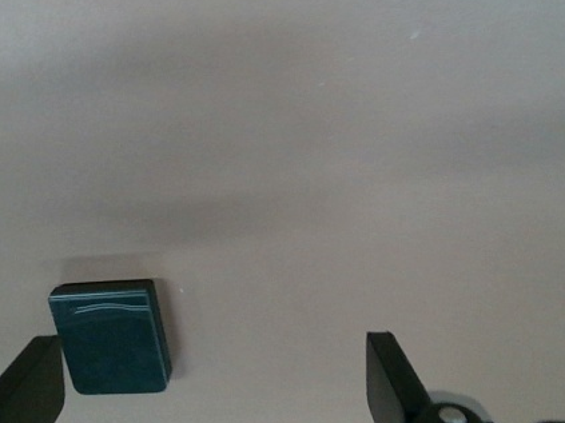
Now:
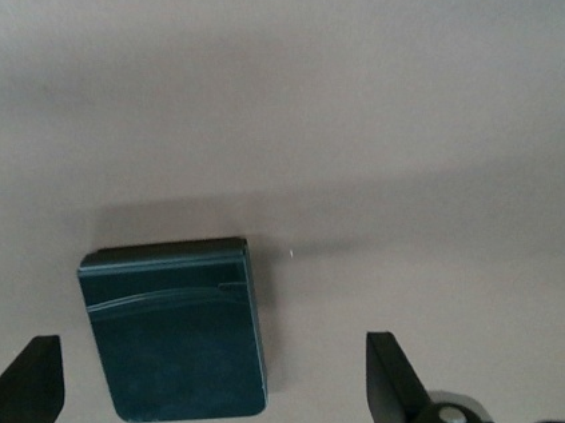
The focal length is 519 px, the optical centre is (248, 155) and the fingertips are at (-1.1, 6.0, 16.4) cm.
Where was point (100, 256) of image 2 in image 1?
[66, 288]
